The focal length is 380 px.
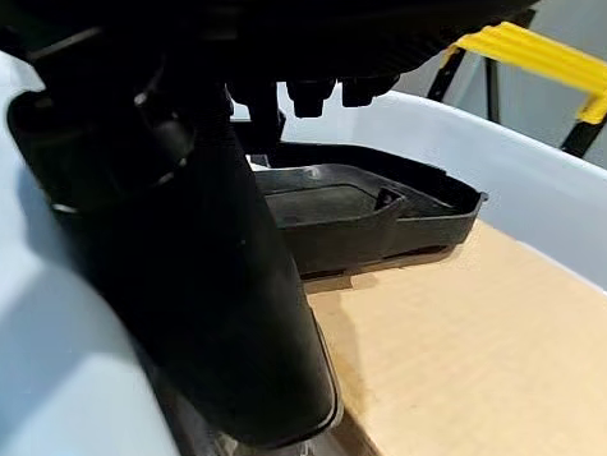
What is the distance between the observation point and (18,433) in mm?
62

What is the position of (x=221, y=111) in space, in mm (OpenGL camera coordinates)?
(-15, 21, -67)

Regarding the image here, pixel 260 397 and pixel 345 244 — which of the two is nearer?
pixel 260 397

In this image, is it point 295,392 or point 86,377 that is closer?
point 86,377

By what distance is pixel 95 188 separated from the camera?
0.059 meters

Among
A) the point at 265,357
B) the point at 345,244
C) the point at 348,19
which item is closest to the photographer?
the point at 348,19

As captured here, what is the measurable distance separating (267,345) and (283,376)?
1.2cm

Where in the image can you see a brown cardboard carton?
(506, 377)

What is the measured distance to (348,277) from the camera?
19.0cm

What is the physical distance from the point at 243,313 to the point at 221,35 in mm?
50

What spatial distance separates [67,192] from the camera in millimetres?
59

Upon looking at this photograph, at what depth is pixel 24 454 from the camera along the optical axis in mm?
61

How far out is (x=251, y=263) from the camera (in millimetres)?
75

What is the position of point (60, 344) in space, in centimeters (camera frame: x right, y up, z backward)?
(-4.5, -2.2, -6.9)

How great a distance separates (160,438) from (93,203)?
1.82 inches

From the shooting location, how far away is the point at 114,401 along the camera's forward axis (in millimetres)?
70

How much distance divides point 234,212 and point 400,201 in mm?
125

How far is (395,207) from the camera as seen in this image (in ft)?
0.586
